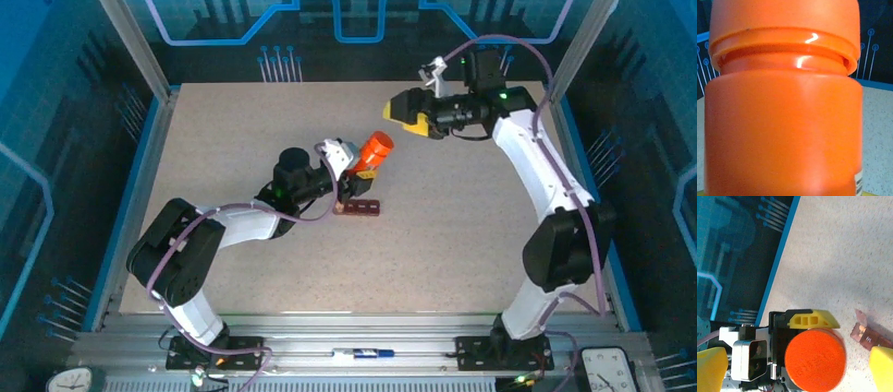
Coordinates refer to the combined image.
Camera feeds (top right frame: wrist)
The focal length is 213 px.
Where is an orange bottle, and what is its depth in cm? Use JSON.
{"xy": [784, 155], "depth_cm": 4.8}
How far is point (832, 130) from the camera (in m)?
0.051
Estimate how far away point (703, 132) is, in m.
0.451
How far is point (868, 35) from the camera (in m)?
0.571
